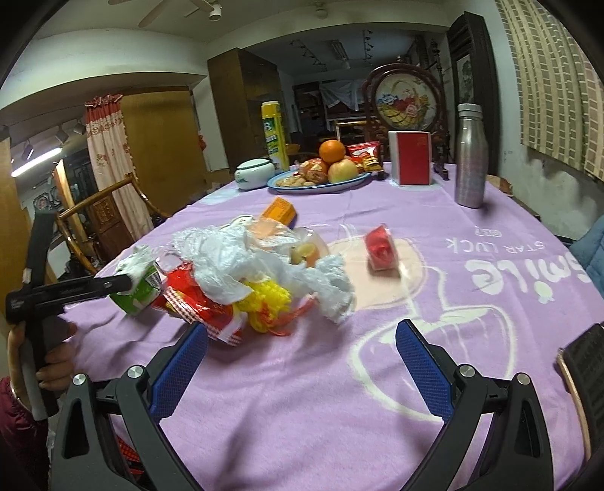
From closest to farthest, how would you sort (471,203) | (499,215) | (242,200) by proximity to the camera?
(499,215) → (471,203) → (242,200)

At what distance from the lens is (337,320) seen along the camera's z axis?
0.657ft

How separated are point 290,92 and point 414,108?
192.26 inches

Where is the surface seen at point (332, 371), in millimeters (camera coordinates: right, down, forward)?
(22, 87, 159)

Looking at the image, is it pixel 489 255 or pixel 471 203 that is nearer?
pixel 489 255

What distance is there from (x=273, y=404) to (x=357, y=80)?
5.517m

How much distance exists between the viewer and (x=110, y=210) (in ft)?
2.886

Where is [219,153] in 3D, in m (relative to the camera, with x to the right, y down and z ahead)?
(-0.989, -1.221, 2.417)

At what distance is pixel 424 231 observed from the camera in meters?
0.313

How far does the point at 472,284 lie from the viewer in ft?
0.662

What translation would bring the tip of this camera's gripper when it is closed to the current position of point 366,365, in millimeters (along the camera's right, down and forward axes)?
(47, 45, 29)

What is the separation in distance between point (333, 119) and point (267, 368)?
17.781 feet

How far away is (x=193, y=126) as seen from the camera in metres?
2.177

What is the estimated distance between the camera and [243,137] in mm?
2247

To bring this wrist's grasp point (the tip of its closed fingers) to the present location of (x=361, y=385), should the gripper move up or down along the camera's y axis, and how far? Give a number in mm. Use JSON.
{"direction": "down", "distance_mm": 55}

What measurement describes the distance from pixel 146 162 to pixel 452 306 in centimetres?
235.4

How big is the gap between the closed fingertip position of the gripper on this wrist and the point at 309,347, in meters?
0.067

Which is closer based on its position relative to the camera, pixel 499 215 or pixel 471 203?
pixel 499 215

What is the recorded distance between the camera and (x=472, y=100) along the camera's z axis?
1.078m

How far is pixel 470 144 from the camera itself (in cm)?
31.5

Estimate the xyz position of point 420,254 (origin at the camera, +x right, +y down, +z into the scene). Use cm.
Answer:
(14.8, -0.3, 26.8)

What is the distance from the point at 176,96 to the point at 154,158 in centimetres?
83.5

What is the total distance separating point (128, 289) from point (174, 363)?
172mm

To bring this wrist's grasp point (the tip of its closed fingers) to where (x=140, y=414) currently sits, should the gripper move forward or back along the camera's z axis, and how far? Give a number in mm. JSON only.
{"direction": "back", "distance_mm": 86}

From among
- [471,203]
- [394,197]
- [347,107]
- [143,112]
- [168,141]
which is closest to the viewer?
[471,203]

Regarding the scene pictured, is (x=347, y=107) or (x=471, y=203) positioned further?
(x=347, y=107)

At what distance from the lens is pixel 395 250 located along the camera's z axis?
235 mm
